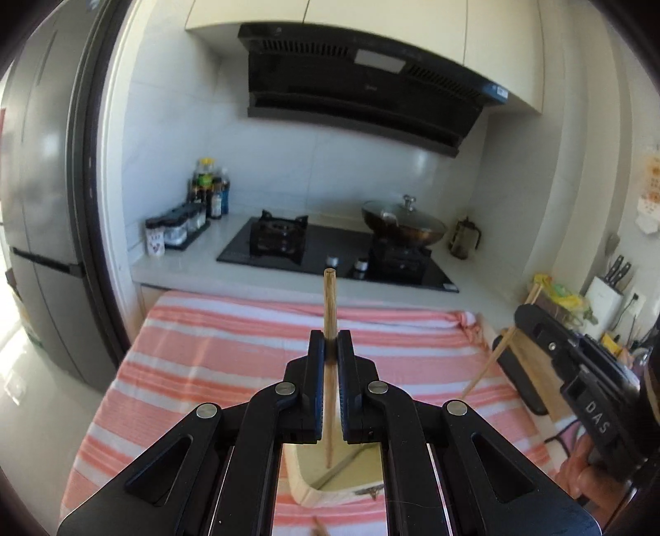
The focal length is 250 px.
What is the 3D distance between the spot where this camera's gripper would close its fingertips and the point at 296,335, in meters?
0.427

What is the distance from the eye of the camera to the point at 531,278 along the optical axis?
72.6cm

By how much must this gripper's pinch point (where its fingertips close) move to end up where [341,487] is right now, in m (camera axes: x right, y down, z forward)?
(0.020, 0.267, 0.132)

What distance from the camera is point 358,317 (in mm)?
603

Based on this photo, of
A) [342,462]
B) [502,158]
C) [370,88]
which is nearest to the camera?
[342,462]

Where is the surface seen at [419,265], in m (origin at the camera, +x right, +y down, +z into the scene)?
(0.317, -0.024, 0.842)

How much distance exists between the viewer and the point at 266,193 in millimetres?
1046

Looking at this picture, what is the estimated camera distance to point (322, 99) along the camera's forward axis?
2.520 ft

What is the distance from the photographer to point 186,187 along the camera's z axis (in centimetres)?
83.0

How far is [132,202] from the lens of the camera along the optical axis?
519mm

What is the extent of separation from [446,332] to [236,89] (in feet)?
3.907

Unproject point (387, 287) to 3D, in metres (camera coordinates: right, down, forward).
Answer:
(0.169, 0.040, 0.703)

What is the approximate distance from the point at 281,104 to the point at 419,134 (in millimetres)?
551

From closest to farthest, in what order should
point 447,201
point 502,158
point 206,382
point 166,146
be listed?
point 206,382, point 166,146, point 502,158, point 447,201

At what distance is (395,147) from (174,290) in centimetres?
99.4

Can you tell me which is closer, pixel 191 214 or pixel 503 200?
pixel 191 214

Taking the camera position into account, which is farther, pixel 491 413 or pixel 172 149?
pixel 172 149

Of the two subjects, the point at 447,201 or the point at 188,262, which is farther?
the point at 447,201

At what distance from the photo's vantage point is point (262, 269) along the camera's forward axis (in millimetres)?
669

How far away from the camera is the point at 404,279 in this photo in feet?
2.479

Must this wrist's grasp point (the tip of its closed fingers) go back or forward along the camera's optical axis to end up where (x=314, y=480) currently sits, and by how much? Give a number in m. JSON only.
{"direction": "forward", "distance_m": 0.134}

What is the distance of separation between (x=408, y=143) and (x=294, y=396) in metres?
1.055

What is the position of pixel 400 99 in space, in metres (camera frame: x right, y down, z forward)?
(0.264, -0.629, 0.741)

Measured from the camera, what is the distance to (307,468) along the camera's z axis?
27.9 cm

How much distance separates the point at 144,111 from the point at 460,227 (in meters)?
1.268

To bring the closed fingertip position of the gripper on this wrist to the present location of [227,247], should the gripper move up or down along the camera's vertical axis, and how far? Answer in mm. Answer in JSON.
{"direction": "up", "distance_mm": 112}

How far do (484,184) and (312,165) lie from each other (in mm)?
793
